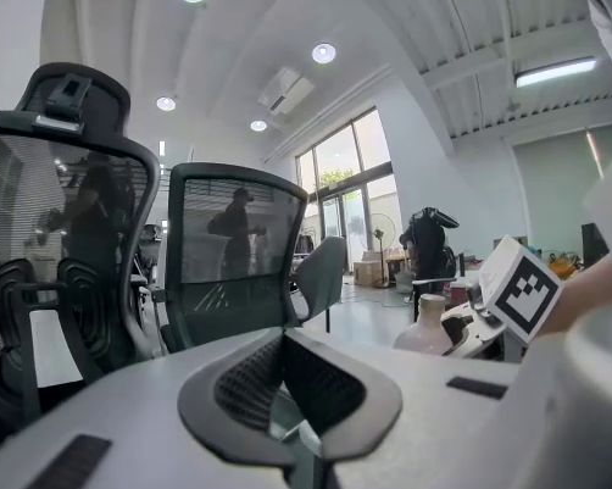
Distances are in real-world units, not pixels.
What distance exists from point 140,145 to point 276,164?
7.35 m

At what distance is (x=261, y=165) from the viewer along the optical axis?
6.59 metres

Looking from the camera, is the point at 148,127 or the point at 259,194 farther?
the point at 148,127

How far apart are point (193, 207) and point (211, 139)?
6264 mm

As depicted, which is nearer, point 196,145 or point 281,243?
point 281,243

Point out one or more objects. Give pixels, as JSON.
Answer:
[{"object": "bottle", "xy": [427, 327]}]

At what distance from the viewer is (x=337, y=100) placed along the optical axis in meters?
4.10

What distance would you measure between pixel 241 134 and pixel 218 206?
22.125ft

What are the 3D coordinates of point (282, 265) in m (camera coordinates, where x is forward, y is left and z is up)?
(0.731, 0.095, -0.084)

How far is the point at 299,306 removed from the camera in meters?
0.97

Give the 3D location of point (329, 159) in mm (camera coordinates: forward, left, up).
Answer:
(5555, -802, 2724)

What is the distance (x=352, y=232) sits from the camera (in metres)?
5.17

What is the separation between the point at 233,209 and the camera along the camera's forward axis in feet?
1.65

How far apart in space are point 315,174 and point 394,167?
289.3 cm

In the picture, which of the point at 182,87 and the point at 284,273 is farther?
the point at 182,87

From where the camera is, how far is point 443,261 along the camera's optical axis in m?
2.40

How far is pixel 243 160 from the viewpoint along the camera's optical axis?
6.02m

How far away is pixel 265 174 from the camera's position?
526mm
